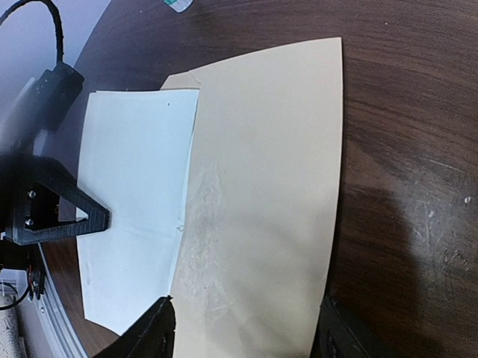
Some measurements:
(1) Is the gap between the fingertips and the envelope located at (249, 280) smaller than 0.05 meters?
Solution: Yes.
